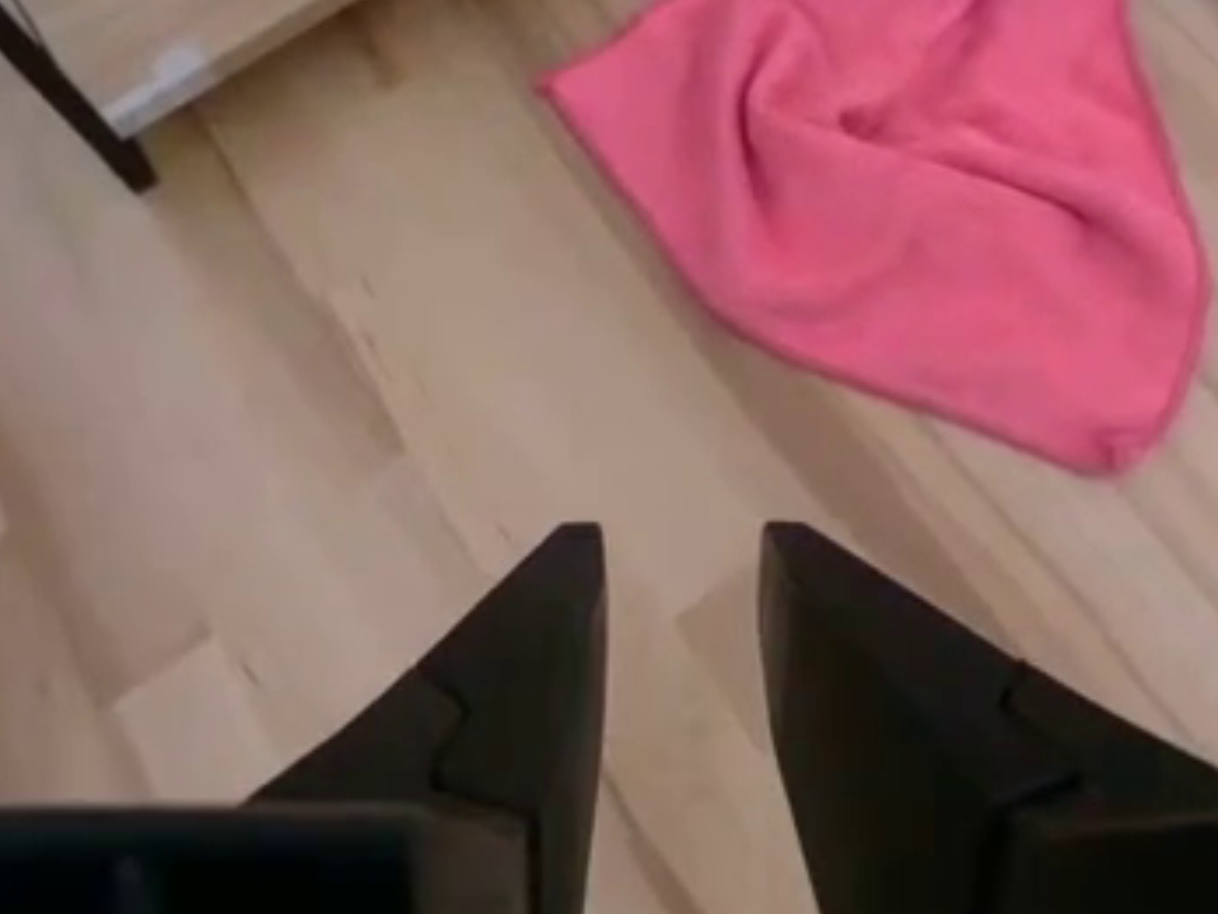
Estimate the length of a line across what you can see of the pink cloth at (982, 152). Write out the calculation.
Physical span ≈ 23.0 cm
Endpoints: (638, 20), (1194, 233)
Span in pixels = √((1194 − 638)² + (233 − 20)²) = 595 px
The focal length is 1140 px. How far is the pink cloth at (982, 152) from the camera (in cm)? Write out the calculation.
Distance from the camera = focal length × physical span / span in pixels = 1140 × 23.0 / 595 = 44.1 cm
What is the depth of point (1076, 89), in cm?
44.9
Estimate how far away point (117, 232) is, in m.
0.461
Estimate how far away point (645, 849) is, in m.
0.374
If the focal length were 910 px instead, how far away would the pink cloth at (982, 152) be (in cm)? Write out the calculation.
Distance from the camera = focal length × physical span / span in pixels = 910 × 23.0 / 595 = 35.2 cm
